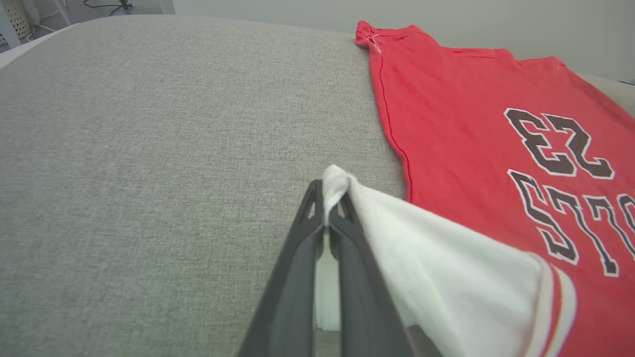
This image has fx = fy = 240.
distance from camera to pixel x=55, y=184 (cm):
12.7
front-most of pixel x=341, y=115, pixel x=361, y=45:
pixel x=341, y=115
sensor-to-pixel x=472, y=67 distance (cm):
26.4
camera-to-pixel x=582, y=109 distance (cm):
24.5
